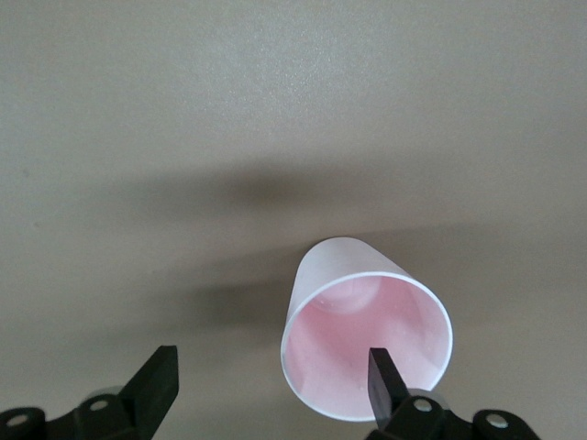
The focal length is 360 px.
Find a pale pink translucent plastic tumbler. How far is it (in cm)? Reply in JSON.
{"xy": [355, 302], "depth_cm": 23.7}
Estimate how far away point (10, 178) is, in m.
0.205
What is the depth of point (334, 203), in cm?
21.9
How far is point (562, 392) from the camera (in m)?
0.268
